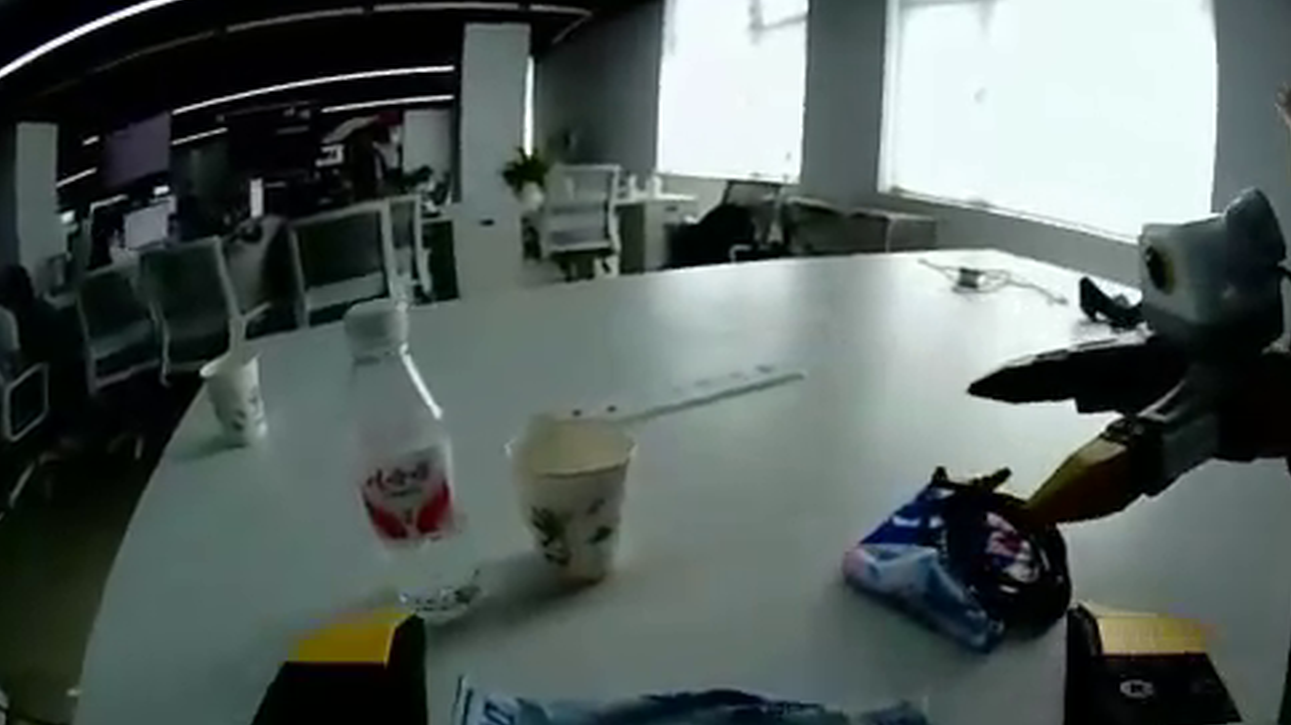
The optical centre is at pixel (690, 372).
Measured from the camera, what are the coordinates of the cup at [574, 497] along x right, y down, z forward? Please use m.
(-0.082, 0.061, 0.289)
